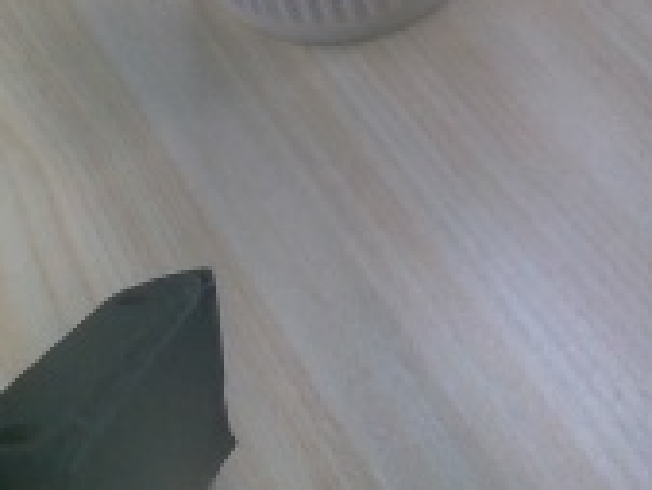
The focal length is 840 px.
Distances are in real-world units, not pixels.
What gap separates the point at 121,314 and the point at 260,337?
2.02 inches

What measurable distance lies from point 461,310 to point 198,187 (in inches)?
2.03

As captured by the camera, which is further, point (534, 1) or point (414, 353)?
point (534, 1)

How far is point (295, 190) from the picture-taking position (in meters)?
0.149

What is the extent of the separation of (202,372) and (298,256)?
0.053m

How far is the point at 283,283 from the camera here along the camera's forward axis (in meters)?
0.141

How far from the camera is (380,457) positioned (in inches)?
4.94

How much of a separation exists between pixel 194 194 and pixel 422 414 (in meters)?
0.056

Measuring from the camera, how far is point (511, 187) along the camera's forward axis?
143 millimetres

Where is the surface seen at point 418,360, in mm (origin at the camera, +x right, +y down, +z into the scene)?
(15, 18, 131)

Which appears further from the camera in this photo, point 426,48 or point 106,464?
point 426,48

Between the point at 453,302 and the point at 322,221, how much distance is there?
0.089 feet

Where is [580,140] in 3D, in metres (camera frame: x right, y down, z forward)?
(0.045, -0.019, 0.145)

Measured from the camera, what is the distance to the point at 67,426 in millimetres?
69

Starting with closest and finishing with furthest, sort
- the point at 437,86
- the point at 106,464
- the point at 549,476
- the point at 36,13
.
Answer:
the point at 106,464, the point at 549,476, the point at 437,86, the point at 36,13

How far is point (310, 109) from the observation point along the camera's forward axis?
157 millimetres

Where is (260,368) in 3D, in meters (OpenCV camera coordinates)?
(-0.010, 0.019, 0.135)

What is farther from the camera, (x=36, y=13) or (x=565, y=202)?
(x=36, y=13)

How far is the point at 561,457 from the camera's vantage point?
121 mm

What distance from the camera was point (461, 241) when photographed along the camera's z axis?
0.140 metres

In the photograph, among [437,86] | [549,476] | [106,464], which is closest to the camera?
[106,464]

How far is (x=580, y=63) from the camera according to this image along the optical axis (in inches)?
6.00

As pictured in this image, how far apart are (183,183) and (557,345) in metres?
0.071
